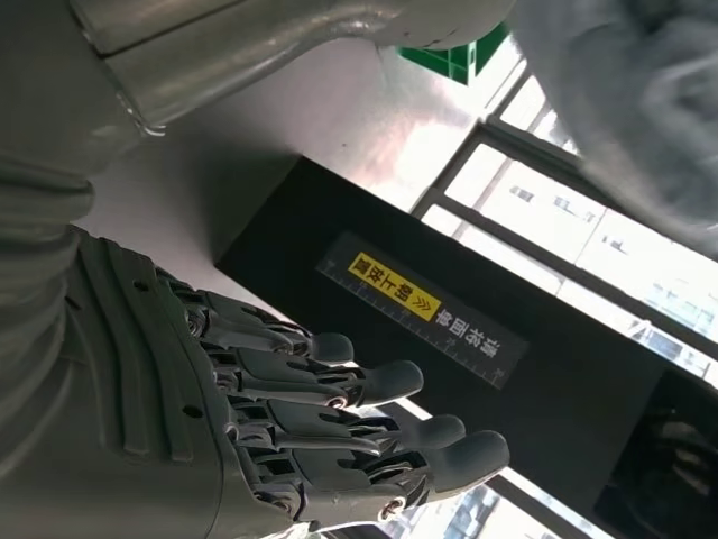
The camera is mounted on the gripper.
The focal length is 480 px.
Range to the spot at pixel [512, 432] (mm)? 383 millimetres
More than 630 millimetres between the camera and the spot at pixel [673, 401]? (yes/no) no
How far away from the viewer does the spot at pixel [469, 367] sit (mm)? 406 millimetres
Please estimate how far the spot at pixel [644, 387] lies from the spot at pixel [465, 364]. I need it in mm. 147 millimetres
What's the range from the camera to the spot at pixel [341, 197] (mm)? 482 millimetres
